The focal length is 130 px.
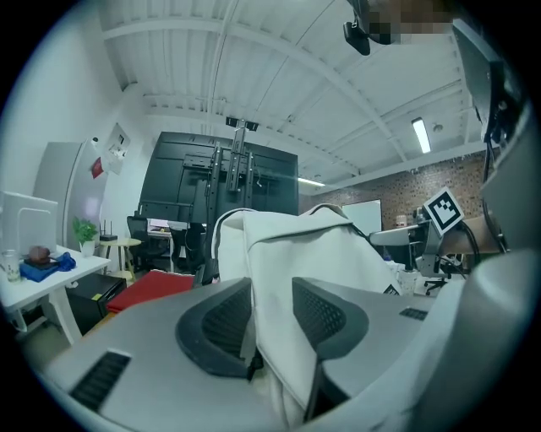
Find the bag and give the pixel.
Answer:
[313, 245]

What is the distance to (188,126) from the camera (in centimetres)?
206.8

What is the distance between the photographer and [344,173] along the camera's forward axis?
4145 millimetres

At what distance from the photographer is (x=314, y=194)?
16.847ft

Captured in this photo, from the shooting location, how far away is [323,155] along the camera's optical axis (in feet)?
9.940

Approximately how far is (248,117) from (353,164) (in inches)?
135.47

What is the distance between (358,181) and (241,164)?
4.431 meters

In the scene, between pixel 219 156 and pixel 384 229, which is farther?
pixel 384 229

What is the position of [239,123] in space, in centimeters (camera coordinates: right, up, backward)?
(-23.6, 69.6, -84.8)

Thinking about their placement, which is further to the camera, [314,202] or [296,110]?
[314,202]

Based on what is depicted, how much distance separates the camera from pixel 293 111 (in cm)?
188.7

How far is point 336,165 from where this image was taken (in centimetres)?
340.7

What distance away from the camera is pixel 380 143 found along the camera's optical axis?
229.9cm

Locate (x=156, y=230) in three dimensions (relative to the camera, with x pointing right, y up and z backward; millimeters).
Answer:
(-2411, -359, -2178)

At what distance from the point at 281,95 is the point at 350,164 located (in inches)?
123.54

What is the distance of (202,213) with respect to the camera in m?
0.754

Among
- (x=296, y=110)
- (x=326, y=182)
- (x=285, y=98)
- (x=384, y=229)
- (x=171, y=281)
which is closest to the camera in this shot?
(x=171, y=281)

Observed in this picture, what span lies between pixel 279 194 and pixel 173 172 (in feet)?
2.637
